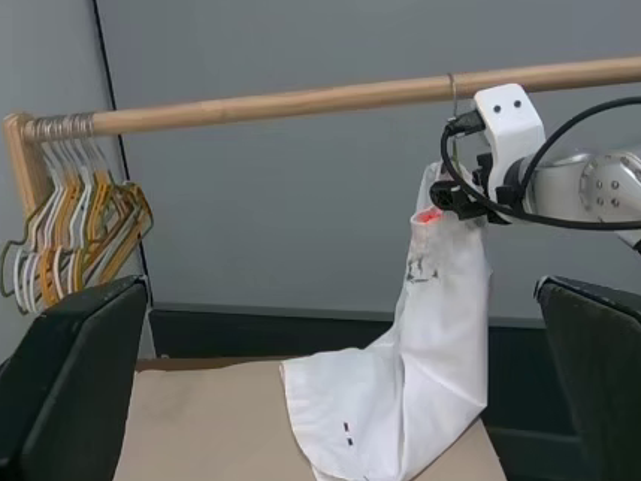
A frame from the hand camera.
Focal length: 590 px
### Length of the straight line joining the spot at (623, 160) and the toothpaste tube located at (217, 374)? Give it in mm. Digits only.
no toothpaste tube in view

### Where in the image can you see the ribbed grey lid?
ribbed grey lid not found

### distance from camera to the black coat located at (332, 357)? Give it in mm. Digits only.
black coat not found

### If I'm looking through this camera, how far away is the wooden rail located at (302, 99)? Give it in mm. Digits only.
697

### How far into the scene is the spot at (324, 356), counting from the camera? Give it in mm. Digits only.
695

